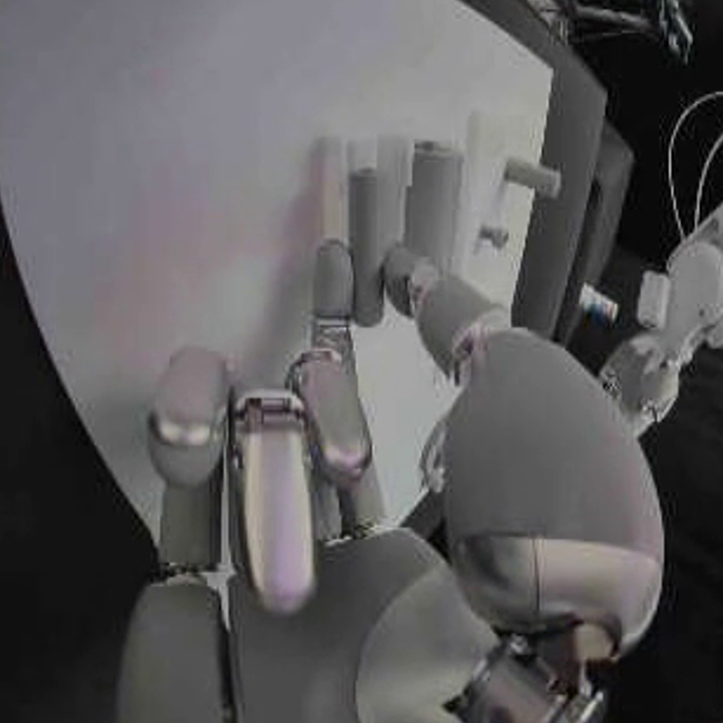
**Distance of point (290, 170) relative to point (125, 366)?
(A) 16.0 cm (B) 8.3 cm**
(B) 8.3 cm

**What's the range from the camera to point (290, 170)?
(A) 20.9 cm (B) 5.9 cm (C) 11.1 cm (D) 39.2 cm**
(C) 11.1 cm

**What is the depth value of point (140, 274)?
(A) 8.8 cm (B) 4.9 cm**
(A) 8.8 cm

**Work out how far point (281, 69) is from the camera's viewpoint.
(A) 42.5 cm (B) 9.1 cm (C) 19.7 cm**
(B) 9.1 cm

